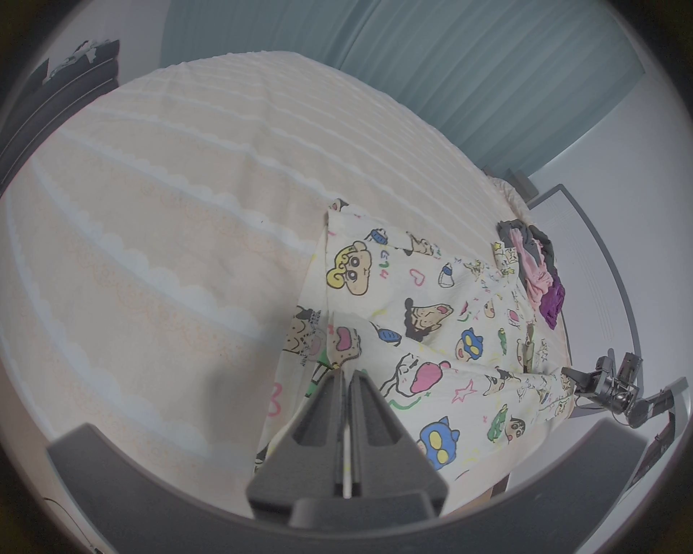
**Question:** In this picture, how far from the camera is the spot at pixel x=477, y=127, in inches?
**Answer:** approximately 37.5 in

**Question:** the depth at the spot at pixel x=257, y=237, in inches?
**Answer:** approximately 5.4 in

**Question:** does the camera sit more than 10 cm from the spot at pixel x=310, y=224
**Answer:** yes

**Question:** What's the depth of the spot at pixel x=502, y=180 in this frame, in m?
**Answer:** approximately 0.993 m

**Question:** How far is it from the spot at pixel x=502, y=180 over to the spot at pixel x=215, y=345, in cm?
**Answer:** approximately 166.0 cm

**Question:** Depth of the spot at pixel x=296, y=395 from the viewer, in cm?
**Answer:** approximately 10.0 cm

